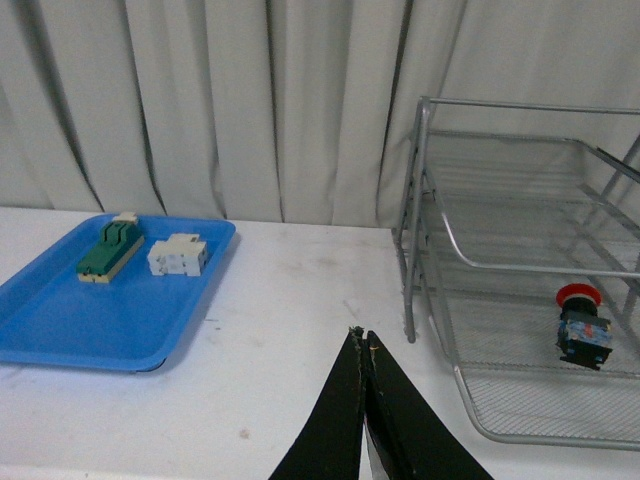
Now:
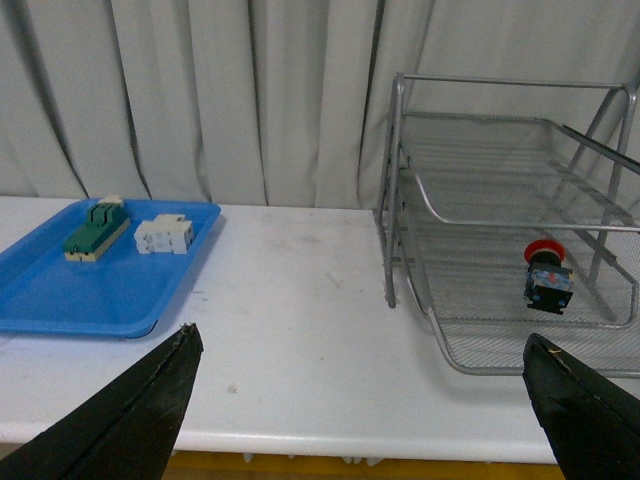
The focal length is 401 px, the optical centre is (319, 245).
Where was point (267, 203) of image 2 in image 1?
[283, 220]
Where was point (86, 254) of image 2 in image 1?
[99, 276]
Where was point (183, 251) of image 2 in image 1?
[196, 273]
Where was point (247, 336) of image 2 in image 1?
[260, 372]
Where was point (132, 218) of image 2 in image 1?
[146, 235]
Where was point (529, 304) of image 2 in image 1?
[562, 357]
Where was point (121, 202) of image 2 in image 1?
[135, 220]
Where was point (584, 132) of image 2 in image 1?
[621, 158]
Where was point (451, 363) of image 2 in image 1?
[478, 427]
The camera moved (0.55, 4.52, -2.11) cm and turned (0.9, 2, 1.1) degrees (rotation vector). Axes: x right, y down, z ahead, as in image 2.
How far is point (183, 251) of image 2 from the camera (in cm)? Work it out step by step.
Same point in image 1: (196, 273)
Lens distortion: small
With the camera's turn undone = (196, 273) rotated by (-0.9, -2, -1.1) degrees = (181, 282)
Parallax in y = 282 − 251 = 31 px
Pixels from centre = 282 − 245 = 37 px
Depth = (focal length × move down − pixels from centre × move ahead) ÷ parallax = (401 × 4.52 − 37 × (-2.11)) ÷ 31 = (1812.52 − (-78.07)) ÷ 31 = 1890.59 ÷ 31 = 61.0 cm
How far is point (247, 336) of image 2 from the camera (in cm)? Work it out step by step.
Same point in image 1: (260, 372)
Lens distortion: small
With the camera's turn undone = (260, 372) rotated by (-0.9, -2, -1.1) degrees = (248, 381)
Parallax in y = 381 − 336 = 45 px
Pixels from centre = 381 − 245 = 136 px
Depth = (focal length × move down − pixels from centre × move ahead) ÷ parallax = (401 × 4.52 − 136 × (-2.11)) ÷ 45 = (1812.52 − (-286.96)) ÷ 45 = 2099.48 ÷ 45 = 46.7 cm
